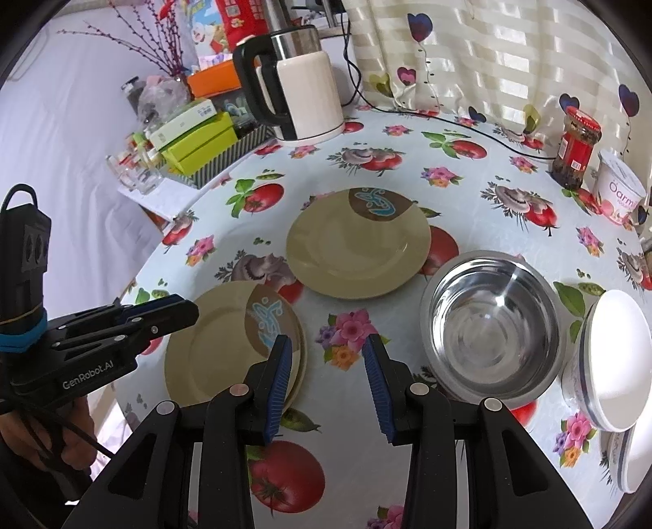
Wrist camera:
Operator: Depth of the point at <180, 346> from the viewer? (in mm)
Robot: Its depth is about 225 millimetres.
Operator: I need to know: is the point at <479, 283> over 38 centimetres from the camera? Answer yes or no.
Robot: No
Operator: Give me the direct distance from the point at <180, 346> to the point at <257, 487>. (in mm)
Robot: It comes to 161 millimetres.
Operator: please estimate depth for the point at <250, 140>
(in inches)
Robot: It's 18.5 inches away.
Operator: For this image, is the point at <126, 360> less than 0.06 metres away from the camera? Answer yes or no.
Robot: No
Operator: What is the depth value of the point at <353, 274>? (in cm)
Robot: Roughly 23.6 centimetres.
